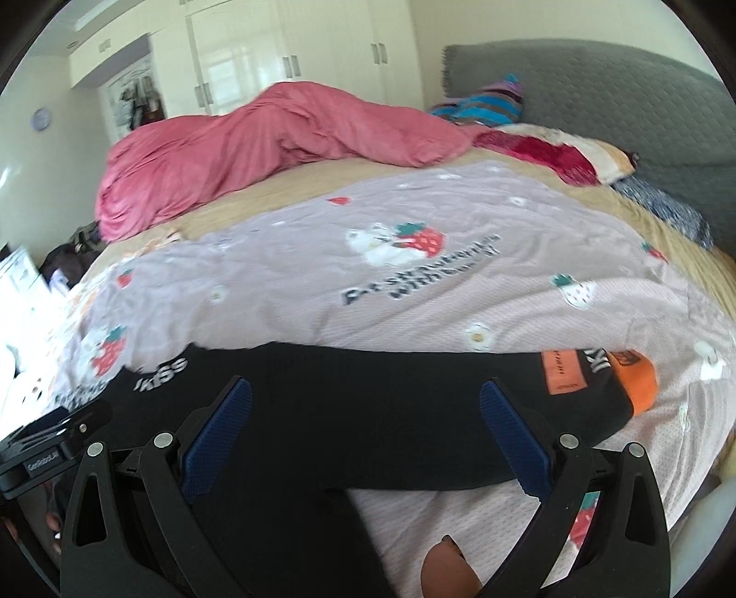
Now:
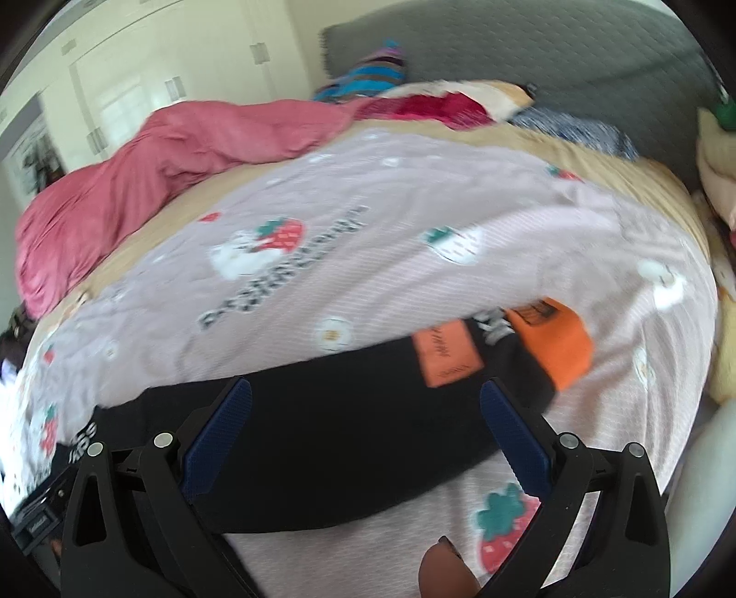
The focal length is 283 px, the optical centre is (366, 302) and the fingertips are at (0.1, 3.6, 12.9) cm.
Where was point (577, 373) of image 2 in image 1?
[645, 408]
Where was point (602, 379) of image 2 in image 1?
[657, 417]
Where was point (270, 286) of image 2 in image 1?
[418, 281]
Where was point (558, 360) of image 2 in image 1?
[637, 393]
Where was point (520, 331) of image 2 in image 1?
[614, 367]
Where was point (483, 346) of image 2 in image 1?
[588, 372]
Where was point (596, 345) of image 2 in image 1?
[658, 392]
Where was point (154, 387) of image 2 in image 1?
[281, 342]
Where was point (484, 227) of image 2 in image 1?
[596, 283]
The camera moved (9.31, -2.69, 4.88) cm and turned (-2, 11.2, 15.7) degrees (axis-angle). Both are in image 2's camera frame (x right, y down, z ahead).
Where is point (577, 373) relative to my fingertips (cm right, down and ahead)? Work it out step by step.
Same point in image 1: (645, 408)
Lens distortion: too large to triangulate
Depth by eye ≈ 14.8 cm
Right of the camera ≈ 14.4 cm
Down from the camera ≈ 4.8 cm
Offset = (right, down, depth) − fingertips = (14.4, 4.8, 14.8) − (0.1, 3.6, 12.9) = (14.3, 1.2, 1.9) cm
Between the fingers? no
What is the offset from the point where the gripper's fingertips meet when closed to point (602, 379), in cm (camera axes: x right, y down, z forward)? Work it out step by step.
Same point in image 1: (657, 417)
Lens distortion: too large to triangulate
Depth by eye ≈ 14.5 cm
Right of the camera ≈ 17.1 cm
Down from the camera ≈ 5.6 cm
Offset = (right, down, depth) − fingertips = (17.1, 5.6, 14.5) − (0.1, 3.6, 12.9) = (17.0, 2.0, 1.6) cm
Between the fingers? no
